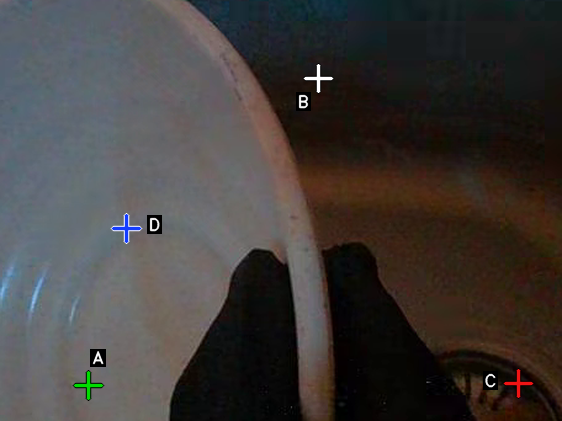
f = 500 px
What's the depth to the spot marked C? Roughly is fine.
266 millimetres from the camera.
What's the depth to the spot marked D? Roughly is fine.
140 millimetres, roughly.
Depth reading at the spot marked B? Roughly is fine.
307 millimetres.
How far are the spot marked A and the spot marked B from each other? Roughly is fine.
~226 millimetres
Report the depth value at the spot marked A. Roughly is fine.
It's about 140 millimetres away.
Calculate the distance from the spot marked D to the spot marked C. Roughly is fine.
About 229 millimetres.
